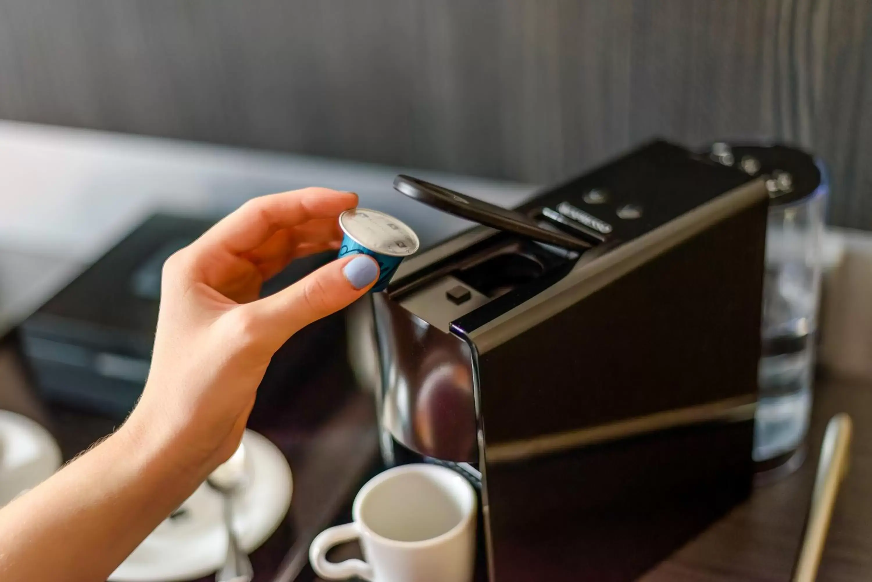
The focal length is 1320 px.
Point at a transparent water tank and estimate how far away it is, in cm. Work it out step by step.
Pixel: (785, 295)
Edge pixels: (785, 146), (787, 470)
Size in the image = √((787 − 785)² + (470 − 146)²) = 324 px
Real size ≈ 19.4 cm
Distance from the camera = focal length × real size ÷ size in the image = 1320 × 19.4 ÷ 324 = 79.0 cm
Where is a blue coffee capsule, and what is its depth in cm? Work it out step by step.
Pixel: (378, 240)
Edge pixels: (341, 214), (402, 259)
Size in the image = √((402 − 341)² + (259 − 214)²) = 76 px
Real size ≈ 3.6 cm
Distance from the camera = focal length × real size ÷ size in the image = 1320 × 3.6 ÷ 76 = 62.5 cm
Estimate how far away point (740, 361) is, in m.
0.708
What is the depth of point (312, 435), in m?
0.826
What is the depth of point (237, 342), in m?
0.632
